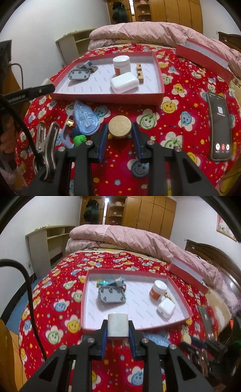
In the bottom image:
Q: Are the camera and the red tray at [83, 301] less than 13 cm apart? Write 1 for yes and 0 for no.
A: 0
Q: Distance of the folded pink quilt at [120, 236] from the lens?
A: 61.9 cm
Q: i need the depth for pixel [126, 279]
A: 28.2 cm
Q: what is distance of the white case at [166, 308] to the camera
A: 20.5 cm
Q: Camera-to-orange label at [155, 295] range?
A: 23.3 cm
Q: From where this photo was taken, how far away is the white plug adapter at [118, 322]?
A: 10.4 cm
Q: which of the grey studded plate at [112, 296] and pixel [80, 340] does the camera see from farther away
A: the grey studded plate at [112, 296]
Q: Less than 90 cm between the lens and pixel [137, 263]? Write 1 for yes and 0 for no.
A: 1
